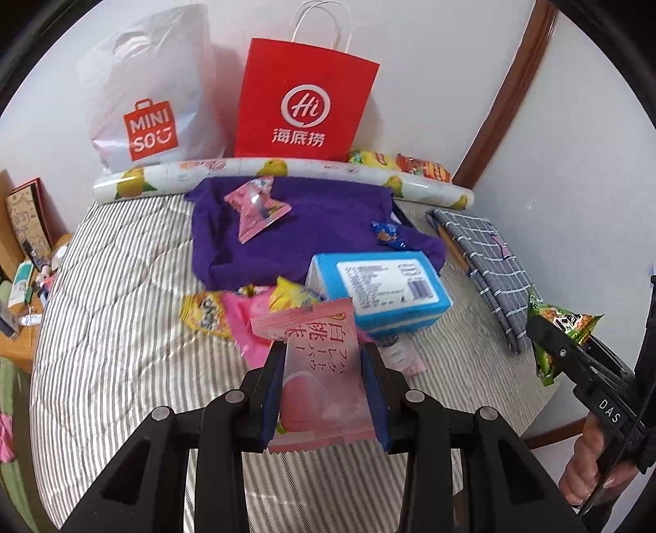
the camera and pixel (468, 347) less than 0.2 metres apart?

no

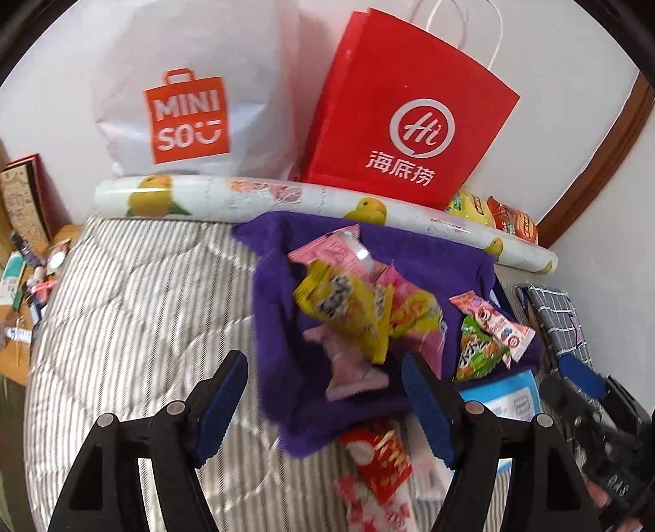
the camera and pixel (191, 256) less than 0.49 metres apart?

yes

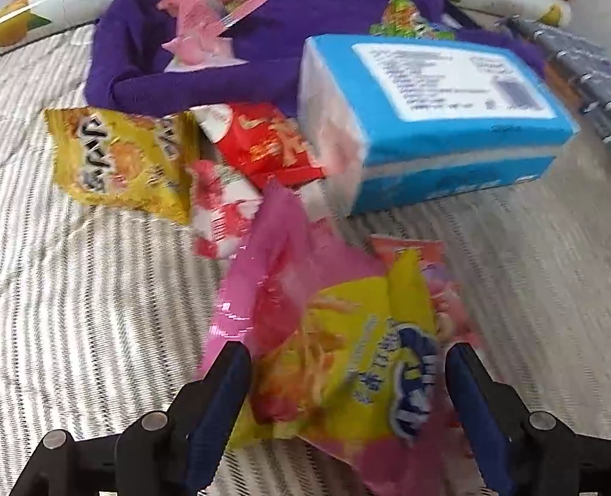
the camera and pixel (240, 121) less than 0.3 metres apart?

yes

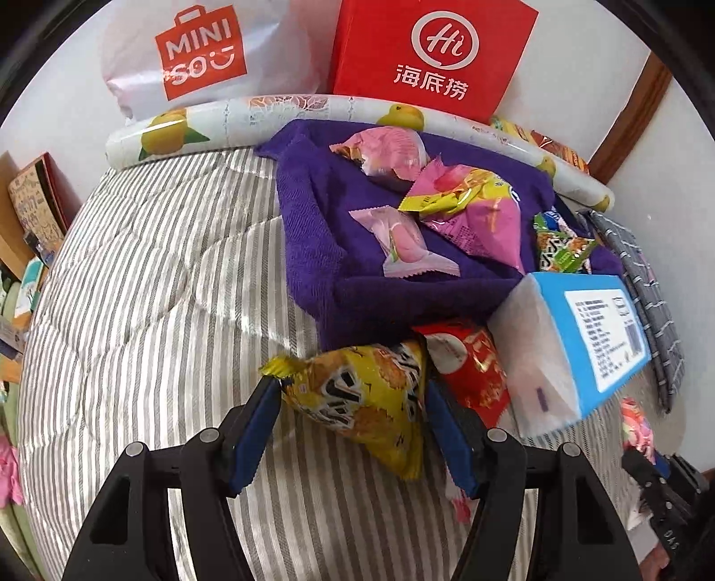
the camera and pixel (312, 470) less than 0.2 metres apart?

yes

